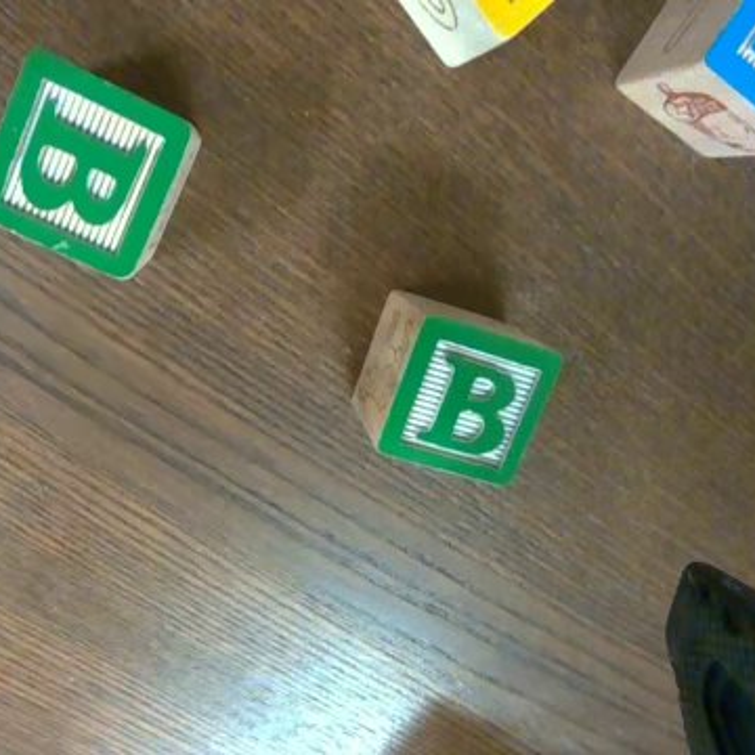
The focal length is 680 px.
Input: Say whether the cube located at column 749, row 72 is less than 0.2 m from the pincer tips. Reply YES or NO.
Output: YES
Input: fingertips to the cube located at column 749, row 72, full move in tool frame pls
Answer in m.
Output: 0.083 m to the right; 0.068 m up; 0.062 m forward
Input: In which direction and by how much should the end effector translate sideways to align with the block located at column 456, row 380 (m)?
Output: 0.033 m to the right
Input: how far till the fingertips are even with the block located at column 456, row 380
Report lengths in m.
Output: 0.049 m
